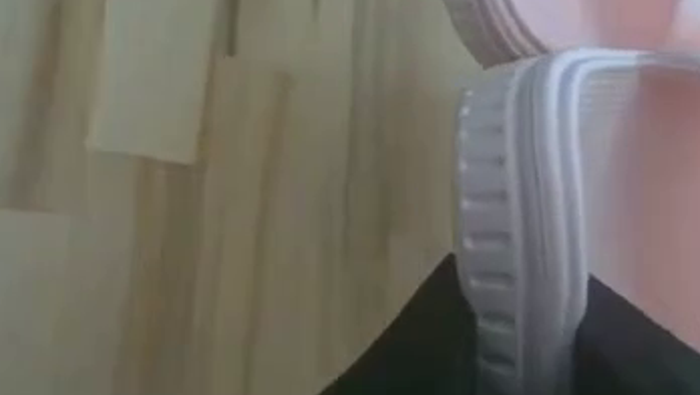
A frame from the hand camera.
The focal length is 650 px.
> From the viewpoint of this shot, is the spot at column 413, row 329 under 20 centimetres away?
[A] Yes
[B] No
A
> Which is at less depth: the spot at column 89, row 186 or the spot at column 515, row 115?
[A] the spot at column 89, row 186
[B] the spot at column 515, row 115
B
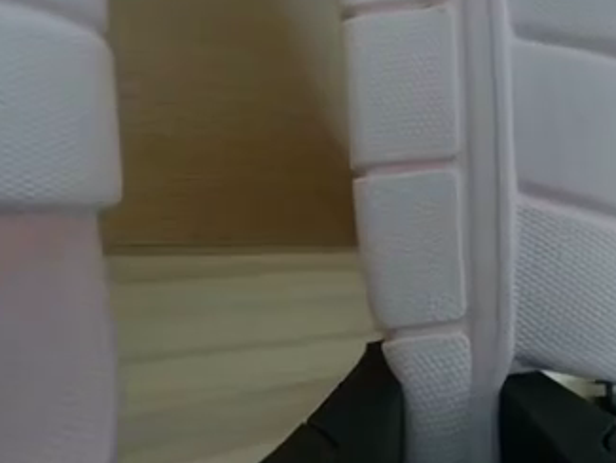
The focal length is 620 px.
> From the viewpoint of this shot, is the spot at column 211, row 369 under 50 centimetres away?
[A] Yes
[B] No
A
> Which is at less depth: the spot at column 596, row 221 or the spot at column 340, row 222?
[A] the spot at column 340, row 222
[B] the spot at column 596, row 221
B
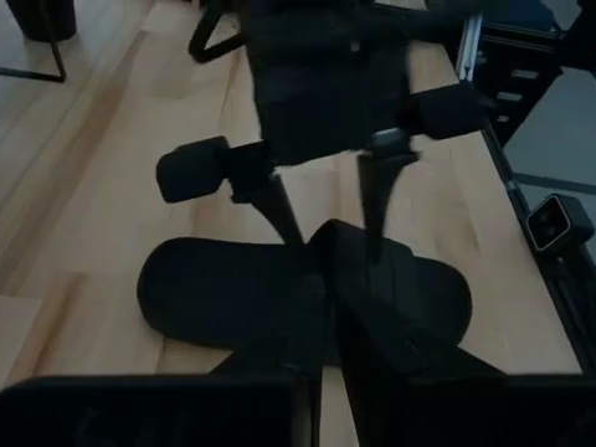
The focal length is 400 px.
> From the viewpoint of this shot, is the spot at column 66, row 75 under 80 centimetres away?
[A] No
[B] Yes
B
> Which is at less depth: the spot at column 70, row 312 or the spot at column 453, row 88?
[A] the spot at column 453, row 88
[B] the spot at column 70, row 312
A
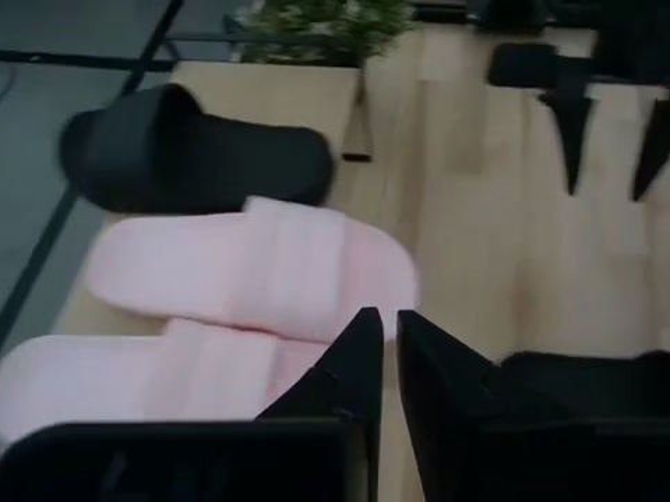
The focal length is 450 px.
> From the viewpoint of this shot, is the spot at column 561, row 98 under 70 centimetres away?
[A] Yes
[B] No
A
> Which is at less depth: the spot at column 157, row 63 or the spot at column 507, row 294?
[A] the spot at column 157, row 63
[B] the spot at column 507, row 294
B
